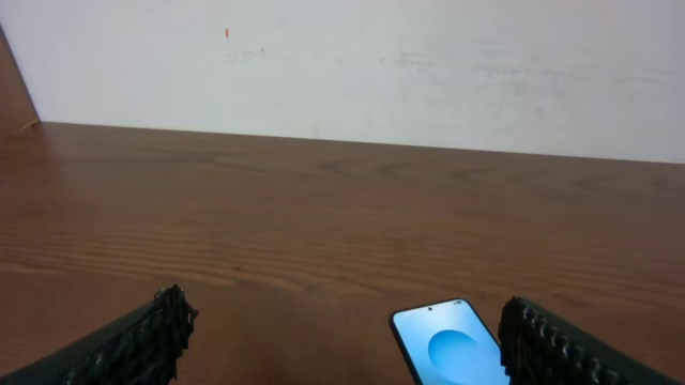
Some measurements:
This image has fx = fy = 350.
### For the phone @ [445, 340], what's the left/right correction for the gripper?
80 mm right

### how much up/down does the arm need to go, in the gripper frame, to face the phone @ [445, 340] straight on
153 mm down

